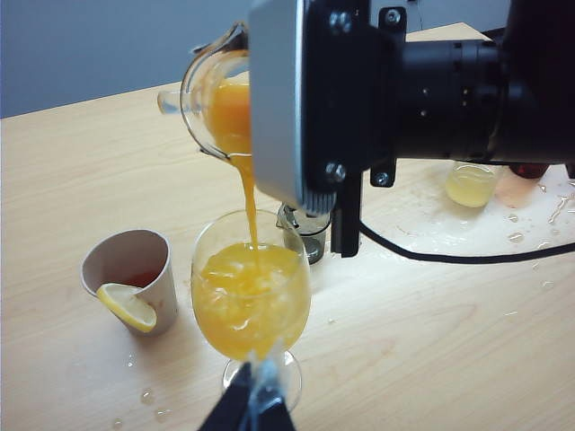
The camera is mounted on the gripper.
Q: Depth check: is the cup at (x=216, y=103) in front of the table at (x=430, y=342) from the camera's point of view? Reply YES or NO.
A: YES
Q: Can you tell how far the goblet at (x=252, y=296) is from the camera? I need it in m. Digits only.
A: 0.226
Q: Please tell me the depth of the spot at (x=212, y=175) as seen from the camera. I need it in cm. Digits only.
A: 57.0
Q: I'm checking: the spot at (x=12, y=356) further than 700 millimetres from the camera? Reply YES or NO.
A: NO
